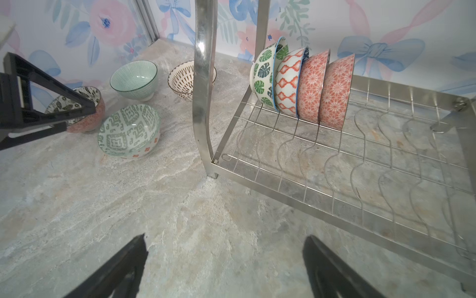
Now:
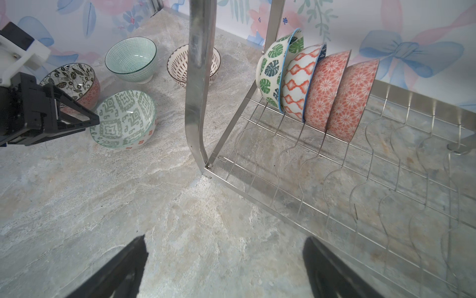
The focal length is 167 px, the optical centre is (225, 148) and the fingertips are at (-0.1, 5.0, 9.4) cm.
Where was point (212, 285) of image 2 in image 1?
[228, 283]
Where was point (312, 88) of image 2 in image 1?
[301, 83]
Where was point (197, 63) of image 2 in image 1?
[202, 57]
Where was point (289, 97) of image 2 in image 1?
[282, 94]
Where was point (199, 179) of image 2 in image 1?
[205, 181]
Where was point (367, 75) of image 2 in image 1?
[347, 66]
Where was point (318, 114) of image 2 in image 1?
[309, 105]
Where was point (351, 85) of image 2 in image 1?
[334, 76]
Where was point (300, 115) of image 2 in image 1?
[293, 109]
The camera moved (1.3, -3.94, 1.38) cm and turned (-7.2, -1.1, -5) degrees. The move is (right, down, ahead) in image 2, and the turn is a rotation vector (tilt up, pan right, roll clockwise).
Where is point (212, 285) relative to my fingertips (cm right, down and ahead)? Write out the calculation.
Match in image 1: (228, 283)
Lens distortion: small
Without the rotation = (228, 283) rotated by (7.2, 1.1, 5) degrees = (221, 251)
Parallax in y = 251 - 285 = -34 px
Pixels from centre = 251 - 148 = 103 px
Depth = (focal length * move down - pixels from centre * move ahead) / parallax = (167 * (-3.94) - 103 * 1.38) / (-34) = (-657.98 - 142.14) / (-34) = -800.12 / (-34) = 23.5 cm
Right of the camera ≈ -1.7 cm
Down from the camera ≈ 18.1 cm
From the fingertips = (right, down, depth) - fingertips = (-1.7, 18.1, 23.5) - (-0.1, 5.0, 9.4) = (-1.6, 13.1, 14.1) cm
Is that point where the fingertips would close? no
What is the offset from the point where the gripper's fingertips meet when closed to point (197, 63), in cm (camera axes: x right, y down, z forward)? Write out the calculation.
Match in image 1: (202, 57)
Lens distortion: small, but non-square pixels can throw off triangulation
Depth by eye ≈ 14.4 cm
Right of the camera ≈ -2.4 cm
Down from the camera ≈ -6.9 cm
From the fingertips = (right, down, depth) - fingertips = (-2.4, -6.9, 14.4) - (-0.1, 5.0, 9.4) = (-2.3, -11.9, 5.0) cm
Is that point where the fingertips would close? no
